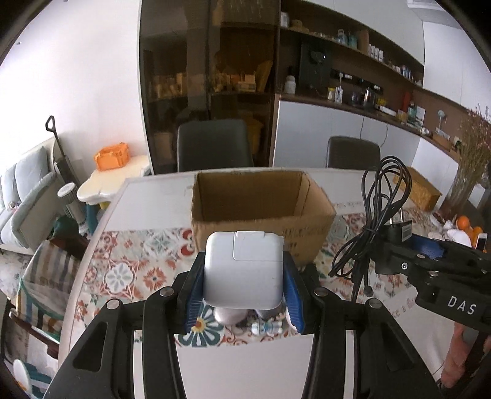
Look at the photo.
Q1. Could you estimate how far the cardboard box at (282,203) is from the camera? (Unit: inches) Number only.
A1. 16.9

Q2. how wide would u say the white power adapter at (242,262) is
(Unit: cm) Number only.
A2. 4.2

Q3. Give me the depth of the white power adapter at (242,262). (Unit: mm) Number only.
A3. 98

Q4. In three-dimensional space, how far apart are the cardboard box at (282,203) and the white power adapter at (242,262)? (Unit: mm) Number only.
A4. 345

